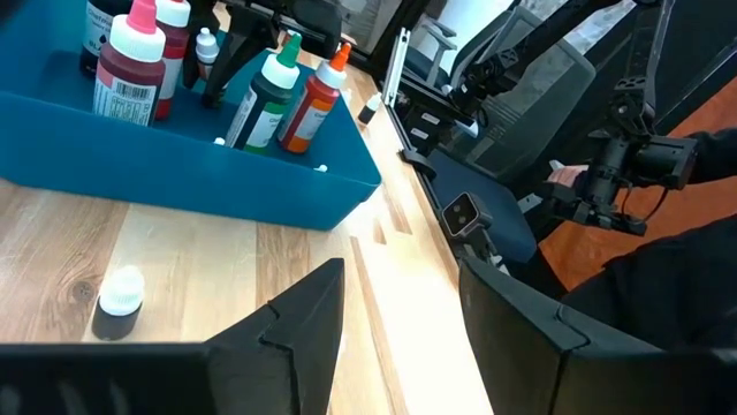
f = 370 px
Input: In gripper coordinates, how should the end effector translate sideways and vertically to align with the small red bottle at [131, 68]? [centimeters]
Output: The gripper should go 15.8 centimeters to the left and 6.0 centimeters up.
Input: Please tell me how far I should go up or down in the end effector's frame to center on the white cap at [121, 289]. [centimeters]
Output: The TCP, moving up or down in the gripper's own frame to center on the white cap at [121, 289], needs to go 3.8 centimeters down.
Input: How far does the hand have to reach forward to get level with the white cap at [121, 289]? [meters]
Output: 0.052 meters or so.
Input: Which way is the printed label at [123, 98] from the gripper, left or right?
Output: Left, that's it.
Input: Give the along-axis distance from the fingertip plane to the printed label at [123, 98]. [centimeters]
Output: 14.8 centimeters ahead.
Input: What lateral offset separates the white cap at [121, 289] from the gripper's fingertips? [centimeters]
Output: From here, 12.7 centimeters to the left.
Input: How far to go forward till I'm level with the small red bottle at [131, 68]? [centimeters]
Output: About 14.7 centimeters, forward only.
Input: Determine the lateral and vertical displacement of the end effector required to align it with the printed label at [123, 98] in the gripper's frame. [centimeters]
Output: The sideways and vertical offset from the gripper's axis to the printed label at [123, 98] is 16.8 centimeters to the left and 4.3 centimeters up.
